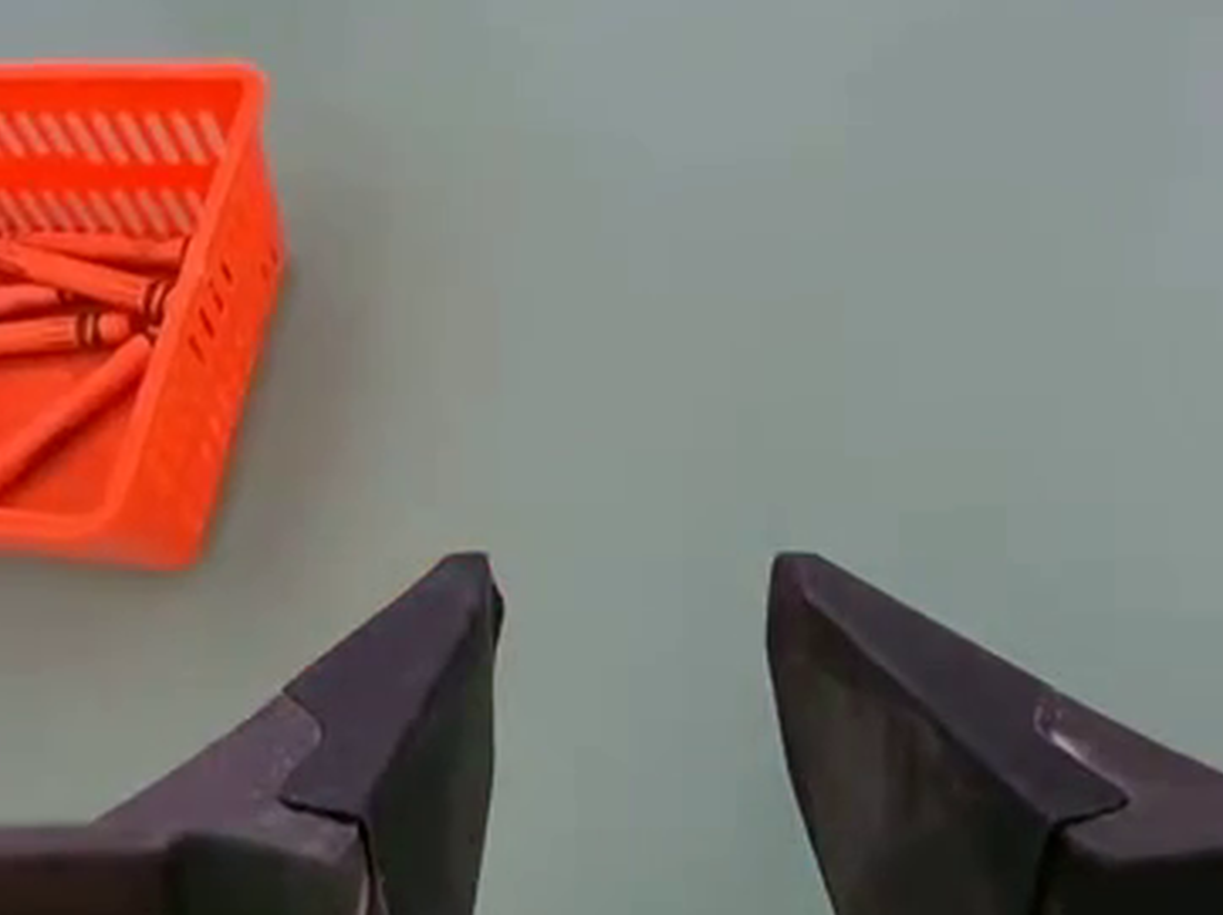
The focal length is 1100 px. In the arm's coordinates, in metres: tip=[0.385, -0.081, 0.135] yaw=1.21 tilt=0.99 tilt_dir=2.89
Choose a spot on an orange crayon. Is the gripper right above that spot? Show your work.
Orange crayon: at (52, 420)
Where the gripper would land: (691, 888)
Gap right in the picture ≈ -0.142 m
Gap up in the picture ≈ 0.104 m
Picture right, in the arm's axes = (cos(yaw), sin(yaw)) = (cos(1.21), sin(1.21)) = (0.353, 0.936)
Picture up, in the arm's axes = (-sin(yaw), cos(yaw)) = (-0.936, 0.353)
Move = gap right × picture right + gap up × picture up = -0.142 × (0.353, 0.936) + 0.104 × (-0.936, 0.353) = (-0.147, -0.096) m
Goal = tip + move = (0.385, -0.081) + (-0.147, -0.096) = (0.238, -0.177) m
Length of the move = √((-0.147)² + (-0.096)²) = 0.176 m
Lined up (within 0.02 m)? 0.176 ≥ 0.02, so no
